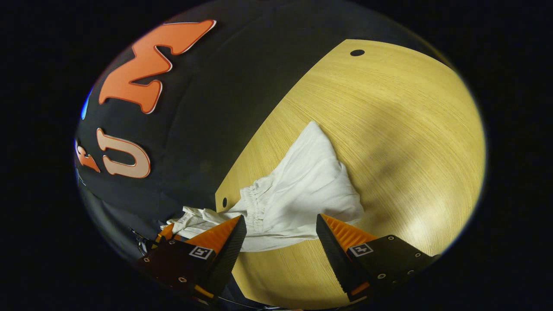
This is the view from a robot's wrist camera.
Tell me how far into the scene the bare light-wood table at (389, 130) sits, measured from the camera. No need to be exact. roughly 7 in
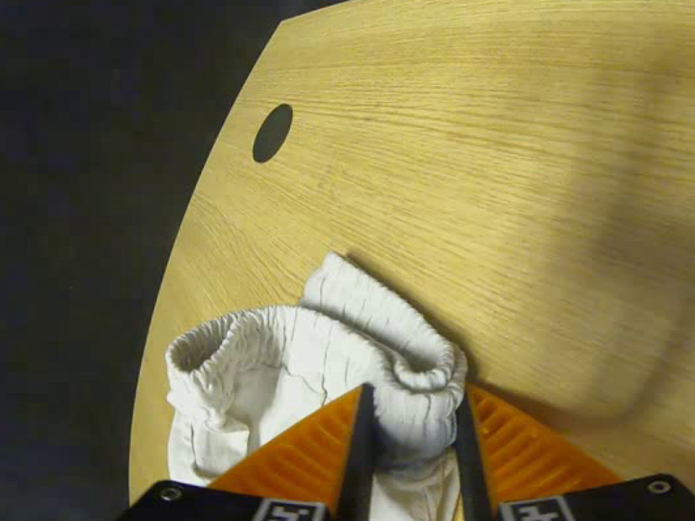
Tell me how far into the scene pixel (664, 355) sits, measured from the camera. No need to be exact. roughly 4 in
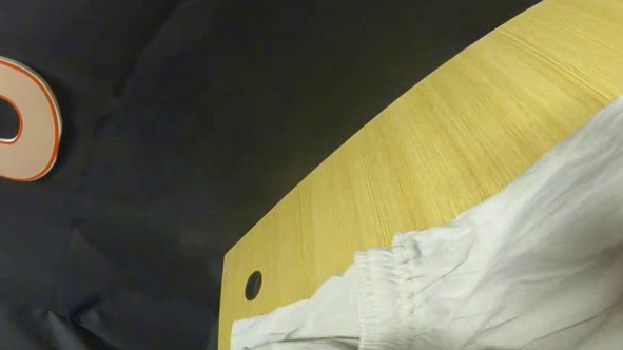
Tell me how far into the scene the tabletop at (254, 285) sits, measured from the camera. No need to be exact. roughly 20 in
